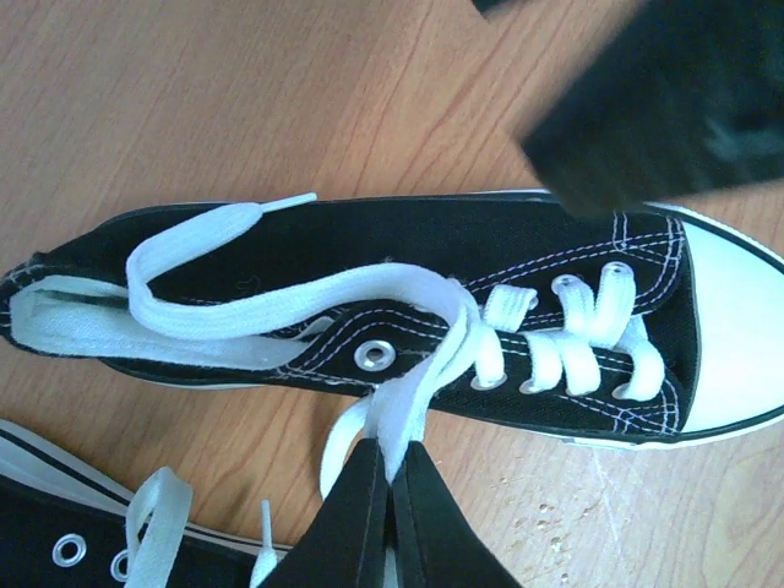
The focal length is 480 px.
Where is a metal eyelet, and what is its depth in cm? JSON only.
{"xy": [374, 355], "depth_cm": 12.3}
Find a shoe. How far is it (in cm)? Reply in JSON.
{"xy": [627, 330], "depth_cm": 14.5}
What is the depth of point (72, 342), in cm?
12.1
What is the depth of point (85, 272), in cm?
12.3
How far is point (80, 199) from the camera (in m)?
0.184
